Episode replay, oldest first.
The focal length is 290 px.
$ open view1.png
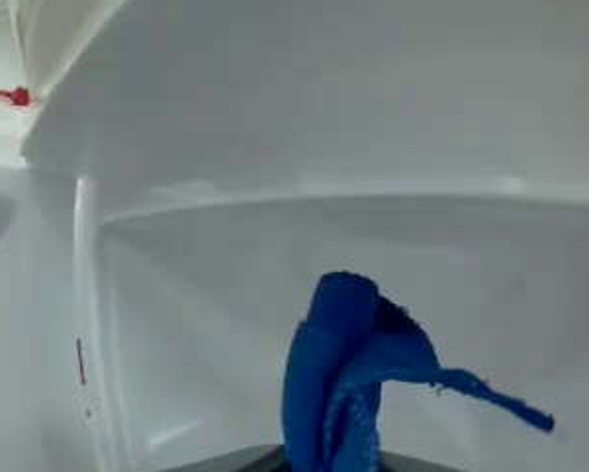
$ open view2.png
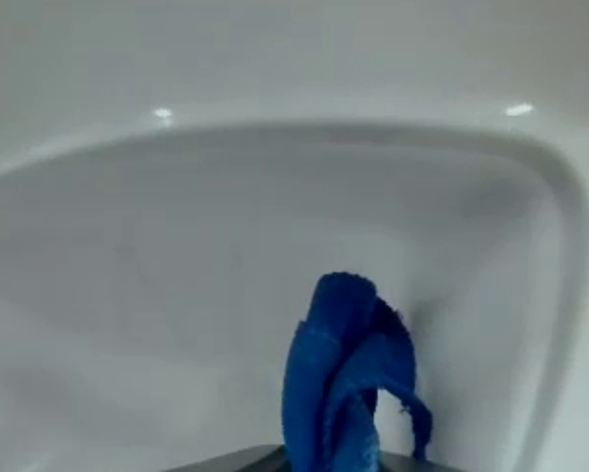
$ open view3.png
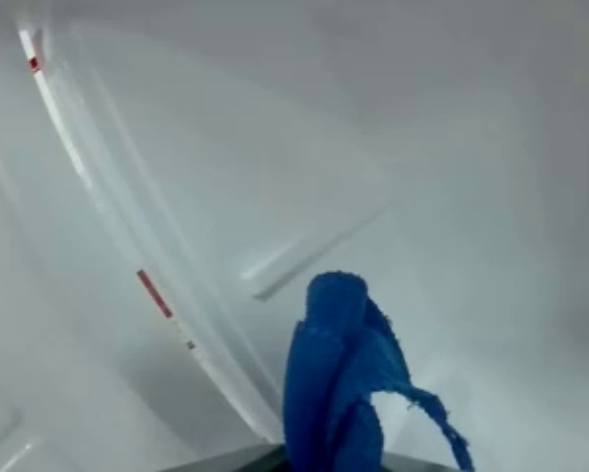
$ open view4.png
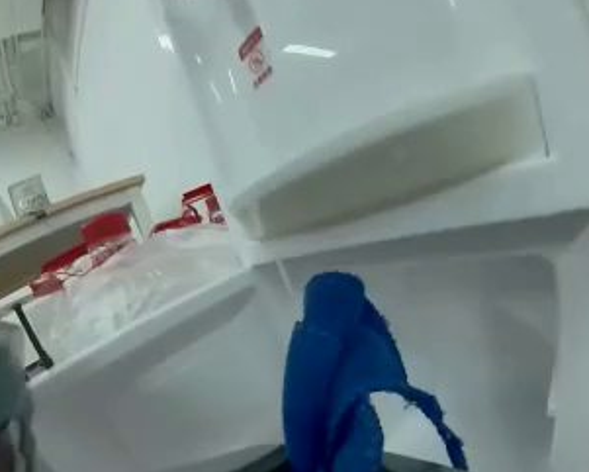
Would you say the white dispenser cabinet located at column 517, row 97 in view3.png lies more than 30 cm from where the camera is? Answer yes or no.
No

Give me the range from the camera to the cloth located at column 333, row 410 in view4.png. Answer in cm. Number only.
7.7

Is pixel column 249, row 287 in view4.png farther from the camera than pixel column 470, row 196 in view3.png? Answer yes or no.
Yes

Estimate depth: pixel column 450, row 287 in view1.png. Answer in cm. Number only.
18.6

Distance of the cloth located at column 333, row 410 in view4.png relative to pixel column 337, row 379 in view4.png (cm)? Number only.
1.0

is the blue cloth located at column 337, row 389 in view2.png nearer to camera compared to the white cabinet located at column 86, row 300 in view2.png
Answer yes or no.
Yes

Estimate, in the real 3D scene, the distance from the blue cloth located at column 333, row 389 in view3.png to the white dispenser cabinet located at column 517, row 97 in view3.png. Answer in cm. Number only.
18.1

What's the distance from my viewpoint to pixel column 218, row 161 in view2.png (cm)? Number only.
20.2

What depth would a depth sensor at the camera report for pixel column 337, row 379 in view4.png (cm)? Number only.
8.2

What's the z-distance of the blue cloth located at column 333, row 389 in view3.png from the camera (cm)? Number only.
7.8

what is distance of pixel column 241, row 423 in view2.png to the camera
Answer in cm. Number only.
19.9

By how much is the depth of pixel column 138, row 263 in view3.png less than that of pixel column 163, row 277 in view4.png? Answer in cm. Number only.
21.7

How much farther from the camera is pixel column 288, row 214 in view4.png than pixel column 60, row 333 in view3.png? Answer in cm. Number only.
10.6

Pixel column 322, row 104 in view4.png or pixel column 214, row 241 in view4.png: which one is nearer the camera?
pixel column 322, row 104 in view4.png

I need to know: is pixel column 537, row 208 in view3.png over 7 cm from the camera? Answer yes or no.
Yes

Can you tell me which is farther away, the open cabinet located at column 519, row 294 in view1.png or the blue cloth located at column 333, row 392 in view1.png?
open cabinet

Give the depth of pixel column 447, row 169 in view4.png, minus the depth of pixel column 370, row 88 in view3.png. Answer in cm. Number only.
-6.7

